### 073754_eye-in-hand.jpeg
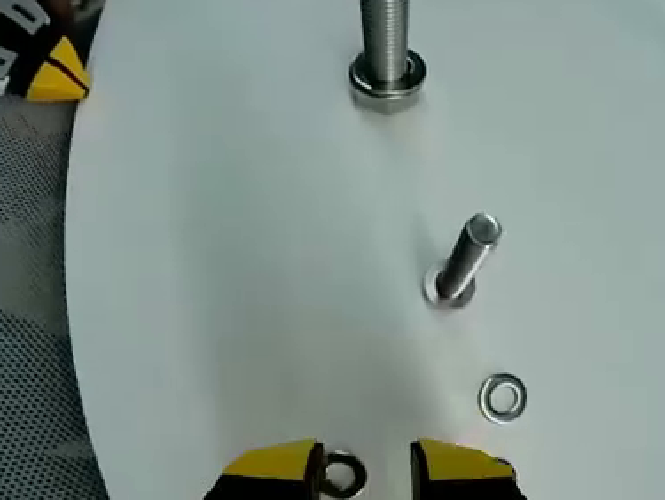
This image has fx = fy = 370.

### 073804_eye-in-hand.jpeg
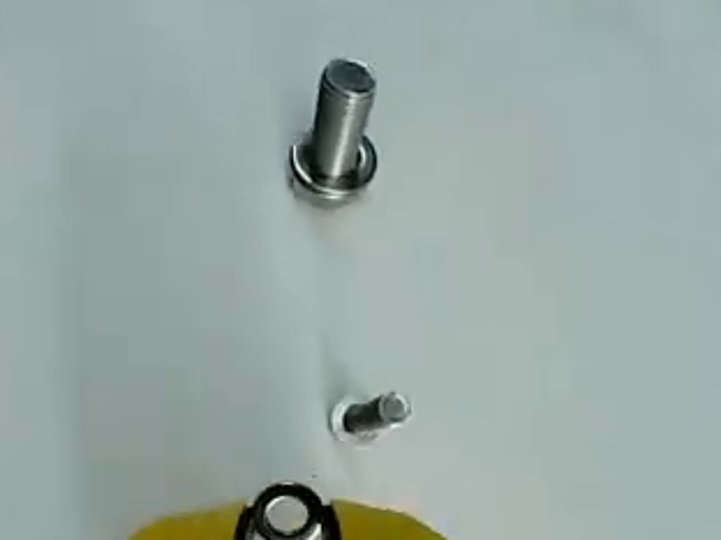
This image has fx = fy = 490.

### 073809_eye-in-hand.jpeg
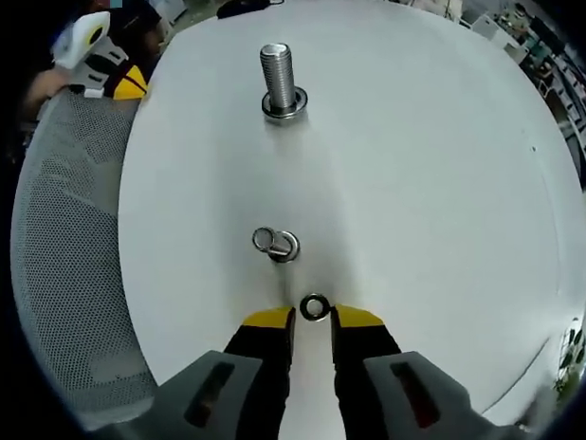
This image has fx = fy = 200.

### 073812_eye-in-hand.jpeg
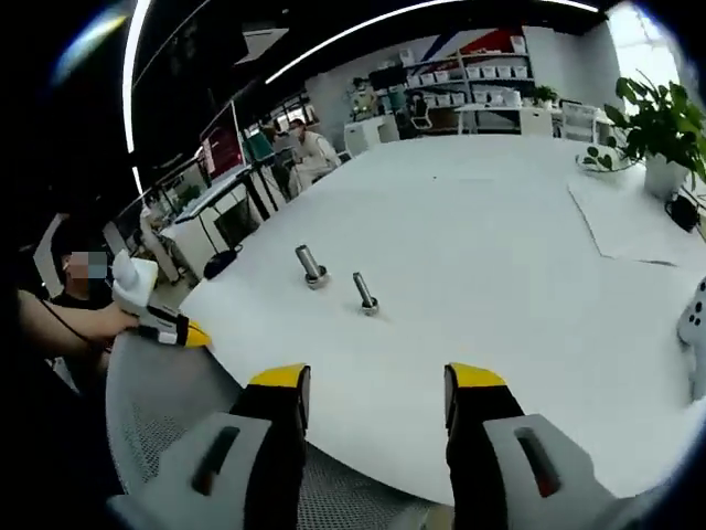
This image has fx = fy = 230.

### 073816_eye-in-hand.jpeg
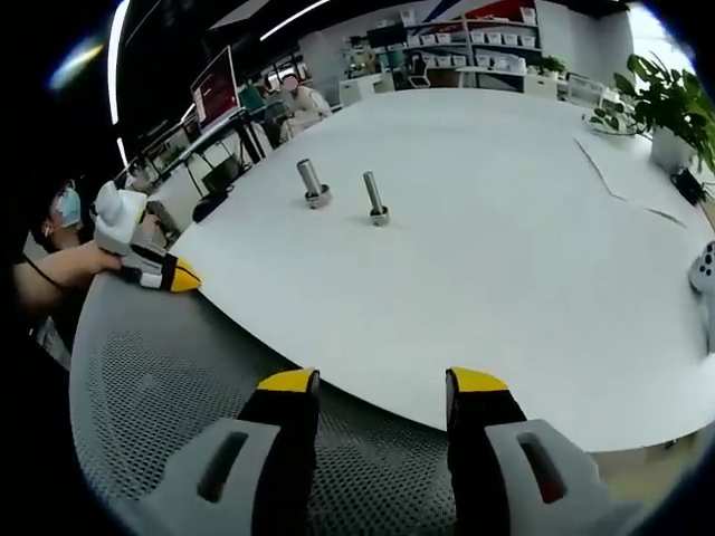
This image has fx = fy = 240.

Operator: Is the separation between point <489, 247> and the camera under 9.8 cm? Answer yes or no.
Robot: No.
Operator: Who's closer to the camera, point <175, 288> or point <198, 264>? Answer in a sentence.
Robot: In the depth comparison of point <175, 288> and point <198, 264>, the closer one is point <175, 288>.
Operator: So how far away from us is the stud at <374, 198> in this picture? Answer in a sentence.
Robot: The range from the camera to the stud at <374, 198> is 24 cm.
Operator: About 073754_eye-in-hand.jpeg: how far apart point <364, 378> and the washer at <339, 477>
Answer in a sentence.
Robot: distance from point <364, 378> to the washer at <339, 477> is roughly 4 cm
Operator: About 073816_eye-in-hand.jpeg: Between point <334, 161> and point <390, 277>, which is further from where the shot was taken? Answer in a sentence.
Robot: Of point <390, 277> and point <334, 161>, the one with the larger depth is point <334, 161>.
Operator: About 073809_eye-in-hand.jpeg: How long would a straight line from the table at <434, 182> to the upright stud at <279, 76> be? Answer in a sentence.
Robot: The upright stud at <279, 76> lies at a distance from the table at <434, 182> of about 14 cm.
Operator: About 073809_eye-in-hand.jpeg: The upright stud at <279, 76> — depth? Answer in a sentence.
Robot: Relative to the camera, the upright stud at <279, 76> sits at a depth of 11 cm.
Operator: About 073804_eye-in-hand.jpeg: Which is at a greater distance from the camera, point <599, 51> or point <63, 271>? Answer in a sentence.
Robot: Of the pair point <599, 51> and point <63, 271>, the one farther out is point <599, 51>.
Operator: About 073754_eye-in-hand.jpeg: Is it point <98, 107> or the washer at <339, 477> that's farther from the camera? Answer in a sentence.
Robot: Of point <98, 107> and the washer at <339, 477>, the one with the larger depth is point <98, 107>.
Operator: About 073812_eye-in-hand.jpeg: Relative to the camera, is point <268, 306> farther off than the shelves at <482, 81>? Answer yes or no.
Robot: No.
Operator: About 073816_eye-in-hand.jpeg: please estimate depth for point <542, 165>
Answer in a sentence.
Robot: From the lens, point <542, 165> is about 27 cm away.
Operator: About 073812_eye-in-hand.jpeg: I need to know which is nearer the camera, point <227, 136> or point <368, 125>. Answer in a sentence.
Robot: In the comparison between point <227, 136> and point <368, 125>, the closer to the camera is point <227, 136>.
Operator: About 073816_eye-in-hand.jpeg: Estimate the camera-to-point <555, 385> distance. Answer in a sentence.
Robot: The depth of point <555, 385> is 11 cm.
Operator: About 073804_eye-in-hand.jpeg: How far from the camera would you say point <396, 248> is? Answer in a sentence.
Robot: The estimated depth of point <396, 248> from the camera is 21 cm.
